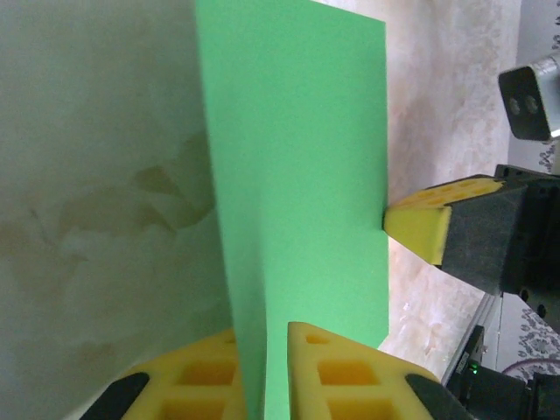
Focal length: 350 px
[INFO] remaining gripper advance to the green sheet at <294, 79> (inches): 3
